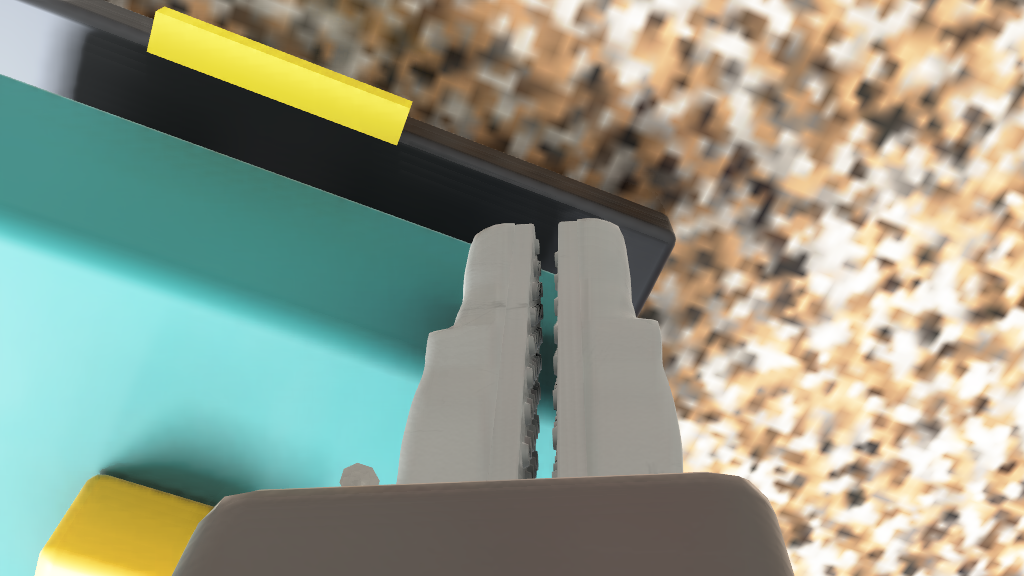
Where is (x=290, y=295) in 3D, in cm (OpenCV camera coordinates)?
(-3.6, 0.1, 15.1)

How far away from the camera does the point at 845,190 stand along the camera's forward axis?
23.2 cm

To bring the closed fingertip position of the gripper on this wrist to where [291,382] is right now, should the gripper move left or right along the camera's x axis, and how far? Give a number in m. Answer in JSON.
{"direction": "left", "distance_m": 0.043}

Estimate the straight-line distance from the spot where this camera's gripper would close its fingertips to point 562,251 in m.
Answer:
0.016

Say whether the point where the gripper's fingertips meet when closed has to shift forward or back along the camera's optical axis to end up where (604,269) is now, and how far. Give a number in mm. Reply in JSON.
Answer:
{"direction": "back", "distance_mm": 24}

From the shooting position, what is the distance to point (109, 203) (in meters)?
0.154

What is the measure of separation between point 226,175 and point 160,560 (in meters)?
0.072

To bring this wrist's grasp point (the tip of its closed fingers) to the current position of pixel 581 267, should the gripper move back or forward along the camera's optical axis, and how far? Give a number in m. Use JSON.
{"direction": "back", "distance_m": 0.023}

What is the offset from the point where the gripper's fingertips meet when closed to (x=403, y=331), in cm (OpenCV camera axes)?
(-2.5, 1.2, -1.4)

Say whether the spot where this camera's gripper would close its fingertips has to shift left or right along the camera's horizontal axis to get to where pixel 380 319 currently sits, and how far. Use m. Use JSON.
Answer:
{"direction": "left", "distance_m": 0.029}

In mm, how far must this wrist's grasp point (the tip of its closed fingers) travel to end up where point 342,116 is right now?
52

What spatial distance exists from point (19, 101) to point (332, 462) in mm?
90

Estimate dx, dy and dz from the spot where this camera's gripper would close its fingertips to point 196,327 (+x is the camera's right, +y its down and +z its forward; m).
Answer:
(-0.056, 0.011, -0.021)

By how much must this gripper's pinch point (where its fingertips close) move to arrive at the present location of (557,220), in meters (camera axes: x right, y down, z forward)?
(0.004, -0.011, 0.050)

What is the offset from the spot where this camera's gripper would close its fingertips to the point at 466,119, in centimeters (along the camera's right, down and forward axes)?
(-1.8, -3.6, 5.6)

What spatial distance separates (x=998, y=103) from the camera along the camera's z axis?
22.3cm

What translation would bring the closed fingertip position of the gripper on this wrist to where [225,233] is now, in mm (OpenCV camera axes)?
(-56, -5, -8)

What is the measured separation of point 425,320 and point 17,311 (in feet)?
0.210

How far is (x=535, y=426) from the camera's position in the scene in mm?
127

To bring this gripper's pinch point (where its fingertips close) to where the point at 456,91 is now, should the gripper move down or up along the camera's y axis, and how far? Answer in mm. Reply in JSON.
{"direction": "up", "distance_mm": 42}
